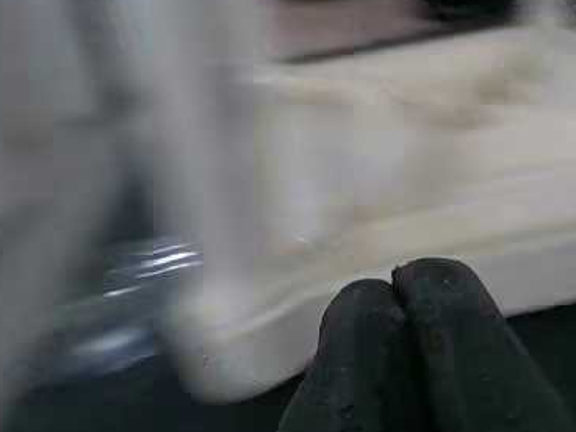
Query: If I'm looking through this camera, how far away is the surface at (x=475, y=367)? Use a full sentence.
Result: The estimated depth of the surface at (x=475, y=367) from the camera is 0.065m.
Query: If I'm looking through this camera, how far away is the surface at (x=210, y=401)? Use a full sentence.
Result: The estimated depth of the surface at (x=210, y=401) from the camera is 0.229m.
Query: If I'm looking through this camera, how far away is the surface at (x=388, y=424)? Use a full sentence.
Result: The estimated depth of the surface at (x=388, y=424) from the camera is 0.062m.
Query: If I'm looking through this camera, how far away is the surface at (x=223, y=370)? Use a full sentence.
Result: The estimated depth of the surface at (x=223, y=370) from the camera is 0.221m.
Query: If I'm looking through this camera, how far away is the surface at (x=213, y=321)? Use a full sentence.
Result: The estimated depth of the surface at (x=213, y=321) from the camera is 0.222m.
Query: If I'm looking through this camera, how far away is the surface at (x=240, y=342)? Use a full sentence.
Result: The estimated depth of the surface at (x=240, y=342) from the camera is 0.217m.
